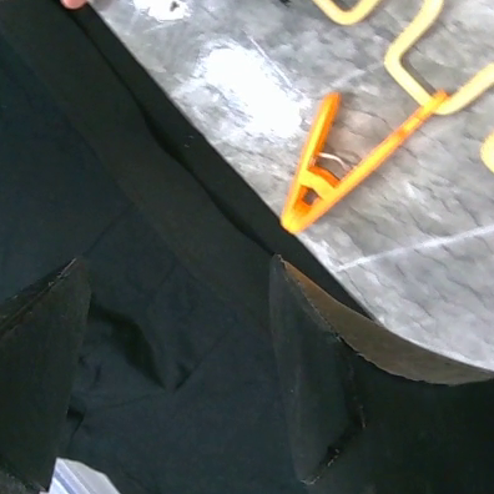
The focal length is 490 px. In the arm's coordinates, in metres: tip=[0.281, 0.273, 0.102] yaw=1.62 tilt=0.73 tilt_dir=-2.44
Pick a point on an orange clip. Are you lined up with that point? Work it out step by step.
Orange clip: at (316, 190)
Spot straight below the gripper: (278, 195)
Offset right in the image: about 0.020 m
Offset up in the image: about 0.009 m
Image right, in the arm's axes = (cos(yaw), sin(yaw)) = (cos(1.62), sin(1.62)) = (-0.049, 0.999)
Image up, in the arm's axes = (-sin(yaw), cos(yaw)) = (-0.999, -0.049)
Move = offset right * image right + offset up * image up = 0.020 * (-0.049, 0.999) + 0.009 * (-0.999, -0.049) = (-0.010, 0.020) m
New position = tip + move = (0.281, 0.273) + (-0.010, 0.020) = (0.271, 0.293) m
Distance to move = sqrt((-0.010)^2 + 0.020^2) = 0.022 m
Lined up (within 0.02 m)? 0.022 >= 0.02, so no
